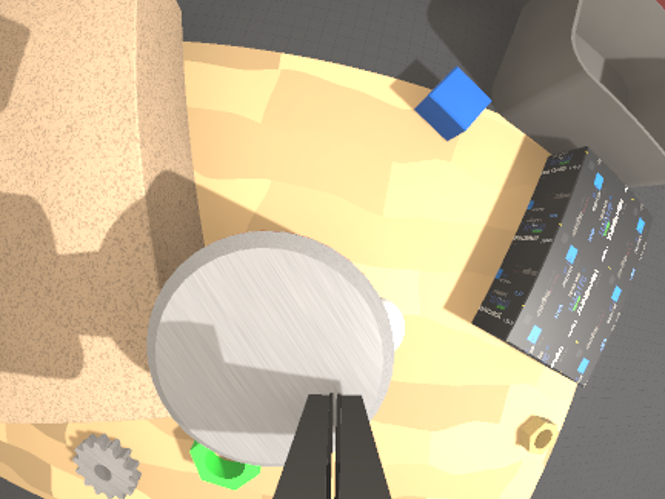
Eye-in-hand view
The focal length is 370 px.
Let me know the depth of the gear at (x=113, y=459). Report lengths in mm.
From the lens, the gear at (x=113, y=459) is about 186 mm away.
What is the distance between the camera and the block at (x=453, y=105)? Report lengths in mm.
In this image, the depth of the block at (x=453, y=105) is roughly 185 mm.
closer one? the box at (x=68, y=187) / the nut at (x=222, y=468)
Comparing the box at (x=68, y=187) and the nut at (x=222, y=468), the smaller distance from the camera belongs to the box.
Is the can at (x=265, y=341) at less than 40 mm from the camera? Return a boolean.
False
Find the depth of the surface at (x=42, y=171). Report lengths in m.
The camera sees the surface at (x=42, y=171) at a depth of 0.116 m.
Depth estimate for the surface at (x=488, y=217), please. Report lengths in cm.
From the viewpoint of this photo, the surface at (x=488, y=217) is 21.9 cm away.
